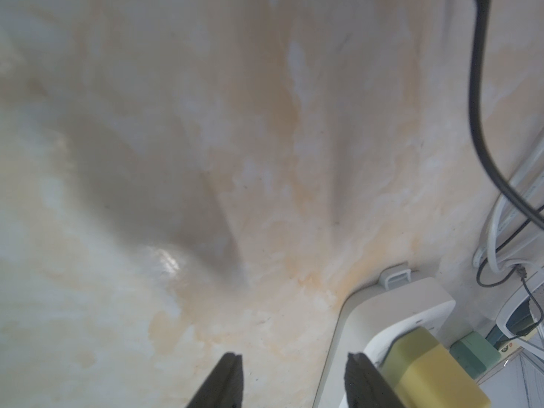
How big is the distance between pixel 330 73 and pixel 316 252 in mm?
75

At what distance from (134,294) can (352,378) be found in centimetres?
8.3

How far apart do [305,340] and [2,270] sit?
0.153 m

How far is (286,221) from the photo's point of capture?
104mm

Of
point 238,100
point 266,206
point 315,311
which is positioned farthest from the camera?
point 315,311

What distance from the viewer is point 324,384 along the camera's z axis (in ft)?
0.658

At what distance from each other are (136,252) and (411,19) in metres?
0.115

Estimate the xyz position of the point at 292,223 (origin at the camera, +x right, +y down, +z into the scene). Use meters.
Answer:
(0.009, 0.008, 0.106)

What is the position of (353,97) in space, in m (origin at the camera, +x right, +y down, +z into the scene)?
(0.029, -0.034, 0.086)

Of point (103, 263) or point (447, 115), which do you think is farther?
point (447, 115)

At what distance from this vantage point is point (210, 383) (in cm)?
7.3

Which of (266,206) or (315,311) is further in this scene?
(315,311)

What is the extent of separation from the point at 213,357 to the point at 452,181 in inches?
6.35

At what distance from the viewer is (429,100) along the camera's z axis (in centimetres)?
9.9

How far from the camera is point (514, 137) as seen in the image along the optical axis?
5.36 inches

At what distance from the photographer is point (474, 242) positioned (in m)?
0.191

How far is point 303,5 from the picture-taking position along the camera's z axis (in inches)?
2.63

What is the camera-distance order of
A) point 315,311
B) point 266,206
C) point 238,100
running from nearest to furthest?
1. point 238,100
2. point 266,206
3. point 315,311

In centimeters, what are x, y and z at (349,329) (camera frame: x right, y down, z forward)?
(4.8, 7.3, 15.0)

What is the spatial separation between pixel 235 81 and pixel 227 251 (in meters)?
0.059

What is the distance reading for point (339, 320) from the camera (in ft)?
0.539

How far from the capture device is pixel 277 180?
0.092 metres

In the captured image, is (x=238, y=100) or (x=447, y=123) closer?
(x=238, y=100)
